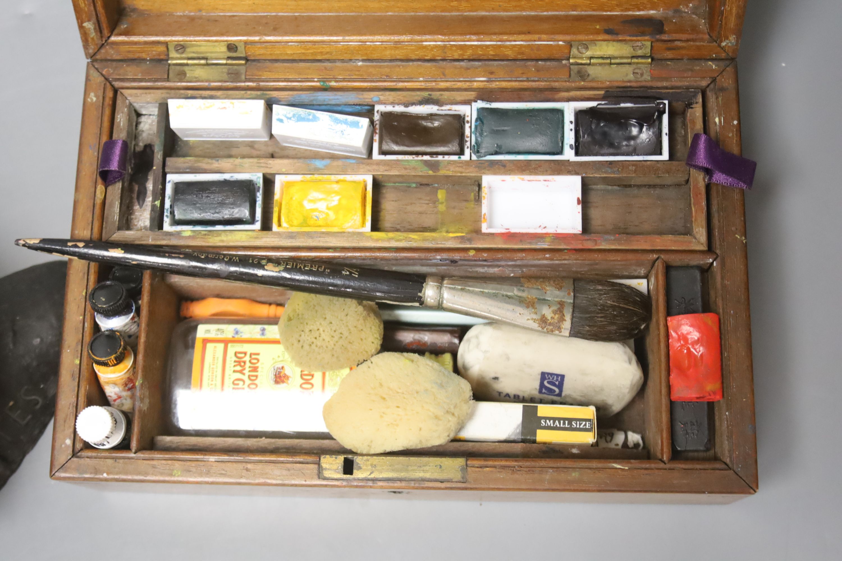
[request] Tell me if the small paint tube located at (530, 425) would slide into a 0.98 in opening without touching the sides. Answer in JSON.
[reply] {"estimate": true}
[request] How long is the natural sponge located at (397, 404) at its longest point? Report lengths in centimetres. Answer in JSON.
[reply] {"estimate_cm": 4.3}
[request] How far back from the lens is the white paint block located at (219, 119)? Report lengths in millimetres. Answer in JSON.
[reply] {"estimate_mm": 272}
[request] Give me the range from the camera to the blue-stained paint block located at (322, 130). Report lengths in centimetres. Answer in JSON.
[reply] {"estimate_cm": 27.1}
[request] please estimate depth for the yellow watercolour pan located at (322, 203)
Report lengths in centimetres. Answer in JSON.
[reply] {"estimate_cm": 27.1}
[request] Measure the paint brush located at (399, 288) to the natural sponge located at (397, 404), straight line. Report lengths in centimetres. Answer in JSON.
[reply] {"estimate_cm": 3.6}
